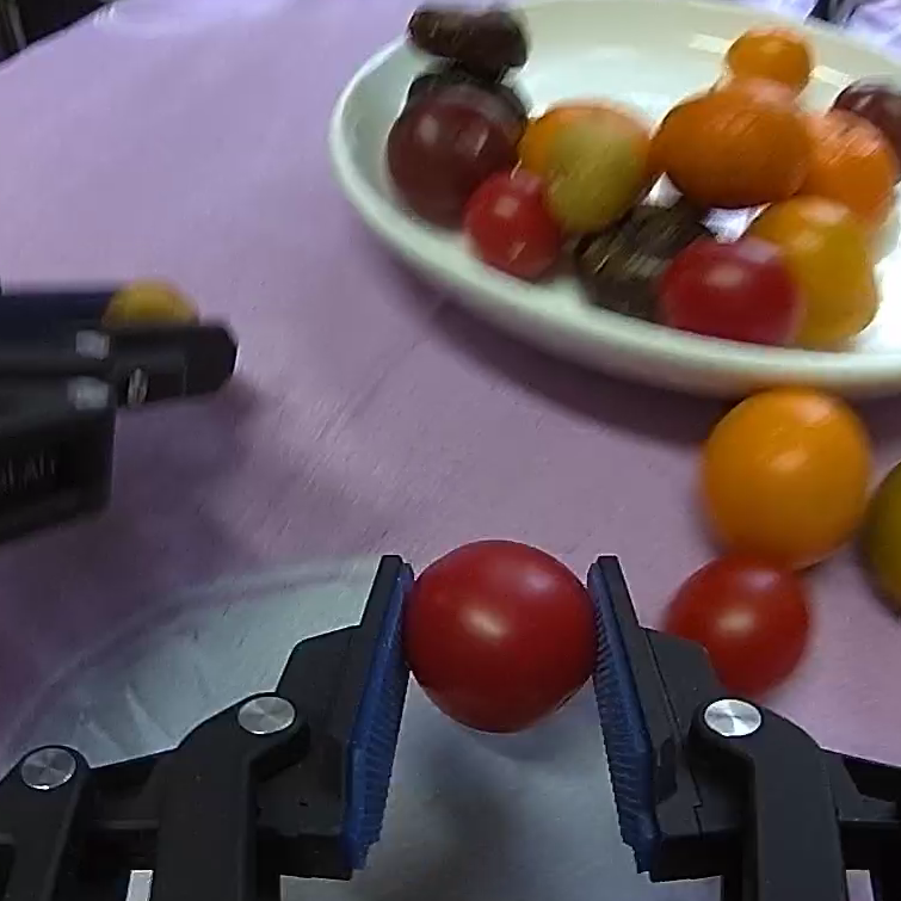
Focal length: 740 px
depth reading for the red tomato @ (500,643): 99 mm
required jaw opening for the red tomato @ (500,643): 28 mm
